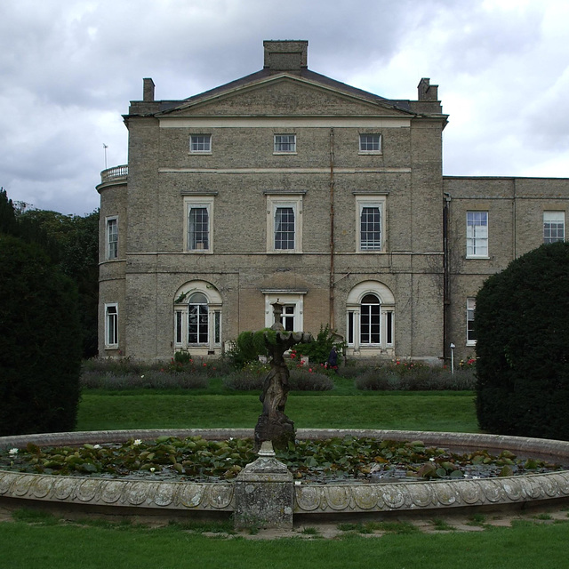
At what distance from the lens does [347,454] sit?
39.3 feet

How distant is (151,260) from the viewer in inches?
1503

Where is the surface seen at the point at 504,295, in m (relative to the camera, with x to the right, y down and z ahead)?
(4.27, 0.22, 16.56)

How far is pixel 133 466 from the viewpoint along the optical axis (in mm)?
11078

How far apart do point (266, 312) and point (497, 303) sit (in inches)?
852

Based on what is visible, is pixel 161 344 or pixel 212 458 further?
pixel 161 344

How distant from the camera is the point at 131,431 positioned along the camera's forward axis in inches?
577

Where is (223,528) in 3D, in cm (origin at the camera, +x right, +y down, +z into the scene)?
(-58, 232, 812)

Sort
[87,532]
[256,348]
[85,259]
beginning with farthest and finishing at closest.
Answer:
[85,259] > [256,348] > [87,532]

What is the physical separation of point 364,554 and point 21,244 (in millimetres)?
11287

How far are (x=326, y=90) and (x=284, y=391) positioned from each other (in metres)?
28.4

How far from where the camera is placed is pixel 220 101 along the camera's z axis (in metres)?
38.6

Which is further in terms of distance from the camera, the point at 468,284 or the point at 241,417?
the point at 468,284

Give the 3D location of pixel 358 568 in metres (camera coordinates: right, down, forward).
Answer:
(0.59, 2.25, 6.74)

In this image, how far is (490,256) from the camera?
39.2m

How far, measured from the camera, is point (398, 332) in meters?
37.8

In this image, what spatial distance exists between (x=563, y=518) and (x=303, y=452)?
406cm

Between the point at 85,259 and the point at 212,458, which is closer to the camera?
the point at 212,458

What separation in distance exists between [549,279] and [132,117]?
26.7 meters

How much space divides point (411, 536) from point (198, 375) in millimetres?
21516

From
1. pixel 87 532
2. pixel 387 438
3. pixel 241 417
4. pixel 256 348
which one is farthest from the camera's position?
pixel 256 348

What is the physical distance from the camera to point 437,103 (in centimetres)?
3847

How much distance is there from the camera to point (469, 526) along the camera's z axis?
27.1 ft
